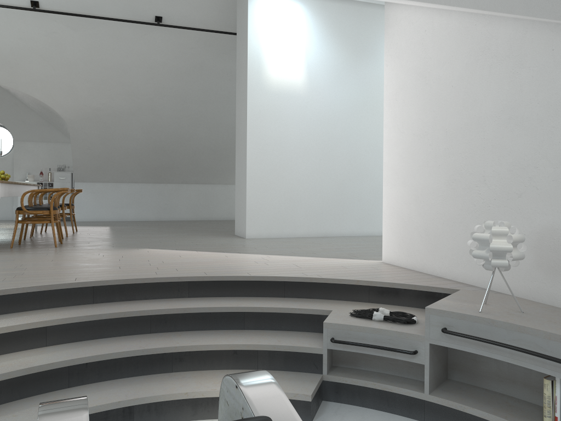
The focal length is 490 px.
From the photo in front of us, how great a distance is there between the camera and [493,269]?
2.85 m

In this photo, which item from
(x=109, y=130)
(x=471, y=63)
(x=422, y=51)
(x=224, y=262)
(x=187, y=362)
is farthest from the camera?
(x=109, y=130)

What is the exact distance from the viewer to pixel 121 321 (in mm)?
3442

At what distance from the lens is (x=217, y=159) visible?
1154 cm

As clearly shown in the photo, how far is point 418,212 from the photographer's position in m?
4.31

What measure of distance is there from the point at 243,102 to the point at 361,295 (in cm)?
449

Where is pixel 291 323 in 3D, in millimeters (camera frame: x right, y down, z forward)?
(84, 946, 3613)

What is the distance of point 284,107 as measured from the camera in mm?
7505

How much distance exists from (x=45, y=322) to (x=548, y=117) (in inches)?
137

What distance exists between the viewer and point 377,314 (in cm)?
325

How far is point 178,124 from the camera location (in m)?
10.4

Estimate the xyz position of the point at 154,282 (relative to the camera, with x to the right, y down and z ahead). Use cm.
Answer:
(-100, 68, 386)

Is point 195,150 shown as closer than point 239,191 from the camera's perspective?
No

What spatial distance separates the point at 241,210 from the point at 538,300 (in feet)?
16.5

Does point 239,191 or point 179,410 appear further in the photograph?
point 239,191

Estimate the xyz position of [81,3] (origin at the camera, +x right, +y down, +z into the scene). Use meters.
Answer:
(-3.18, -3.08, 7.76)

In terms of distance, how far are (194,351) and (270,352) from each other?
51 centimetres

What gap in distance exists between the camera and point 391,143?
15.5ft

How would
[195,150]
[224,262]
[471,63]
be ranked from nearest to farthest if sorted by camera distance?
[471,63] < [224,262] < [195,150]

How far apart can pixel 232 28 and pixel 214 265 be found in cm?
552

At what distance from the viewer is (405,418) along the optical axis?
297 cm

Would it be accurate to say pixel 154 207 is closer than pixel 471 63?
No

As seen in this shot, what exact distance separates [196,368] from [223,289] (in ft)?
2.67
